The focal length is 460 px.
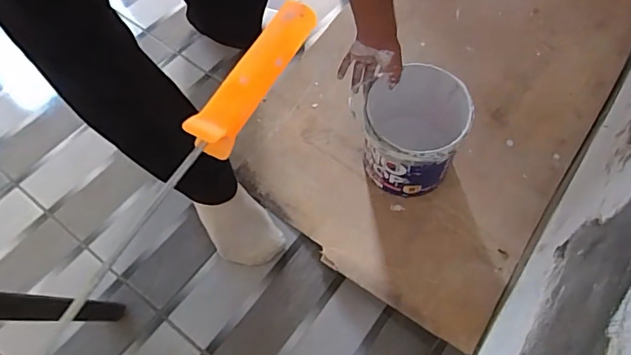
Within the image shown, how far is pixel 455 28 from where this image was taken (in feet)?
3.495

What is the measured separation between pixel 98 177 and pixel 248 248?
0.353m

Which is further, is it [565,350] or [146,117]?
[146,117]

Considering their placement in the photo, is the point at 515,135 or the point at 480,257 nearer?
the point at 480,257

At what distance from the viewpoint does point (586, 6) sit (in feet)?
3.708

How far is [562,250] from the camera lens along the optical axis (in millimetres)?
602

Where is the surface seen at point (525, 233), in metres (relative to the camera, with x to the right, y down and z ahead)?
(0.409, 0.109, 0.864)

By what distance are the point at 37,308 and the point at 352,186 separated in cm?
58.0

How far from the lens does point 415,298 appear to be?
79.7 cm

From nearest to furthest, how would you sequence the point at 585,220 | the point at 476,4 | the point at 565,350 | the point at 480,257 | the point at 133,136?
1. the point at 565,350
2. the point at 585,220
3. the point at 133,136
4. the point at 480,257
5. the point at 476,4

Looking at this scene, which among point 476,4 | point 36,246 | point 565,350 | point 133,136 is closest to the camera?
point 565,350

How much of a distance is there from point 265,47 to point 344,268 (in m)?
0.574

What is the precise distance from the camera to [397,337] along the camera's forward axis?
0.823m

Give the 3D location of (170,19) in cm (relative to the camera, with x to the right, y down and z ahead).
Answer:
(-34.8, -39.0, 116.0)

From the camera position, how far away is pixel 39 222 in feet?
3.144

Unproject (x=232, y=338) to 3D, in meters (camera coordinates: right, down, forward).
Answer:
(-0.136, 0.272, 0.844)

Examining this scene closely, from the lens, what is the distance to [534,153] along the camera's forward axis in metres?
0.923

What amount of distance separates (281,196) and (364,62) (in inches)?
12.54

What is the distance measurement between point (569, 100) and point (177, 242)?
891 mm

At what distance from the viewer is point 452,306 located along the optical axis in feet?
2.556

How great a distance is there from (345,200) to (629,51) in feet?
2.598

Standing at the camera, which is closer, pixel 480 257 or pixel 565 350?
pixel 565 350

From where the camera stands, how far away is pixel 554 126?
95.1cm
